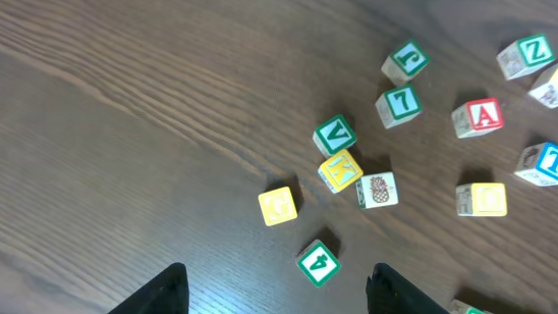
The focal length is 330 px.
How much distance separates the camera from the point at <147, 180>?
a) 19 centimetres
b) 34 centimetres
c) 62 centimetres
d) 114 centimetres
Answer:
b) 34 centimetres
How long would a straight line from the point at <465, 112> to the point at <266, 69> be?
a) 42 centimetres
b) 20 centimetres
Answer:
b) 20 centimetres
Give the depth of the point at <396, 197> relative to the camera.
a) 109 centimetres
b) 46 centimetres
c) 30 centimetres
d) 71 centimetres
Answer:
c) 30 centimetres
what is distance of the point at <465, 112> to the camera
a) 32 centimetres
b) 20 centimetres
c) 51 centimetres
Answer:
a) 32 centimetres
What depth would a depth sensor at the camera report for the point at <94, 295>?
a) 19 centimetres
b) 32 centimetres
Answer:
b) 32 centimetres
Give me the range from the camera to the point at <175, 89>.
a) 4 centimetres
b) 36 centimetres
c) 18 centimetres
d) 9 centimetres
Answer:
b) 36 centimetres
From where this photo was taken, how far away is the point at <479, 4>?
a) 18 centimetres
b) 37 centimetres
c) 9 centimetres
Answer:
b) 37 centimetres
Measure the point at <147, 180> to the point at <396, 197>, straight line.
a) 41 centimetres
b) 15 centimetres
c) 25 centimetres
Answer:
c) 25 centimetres
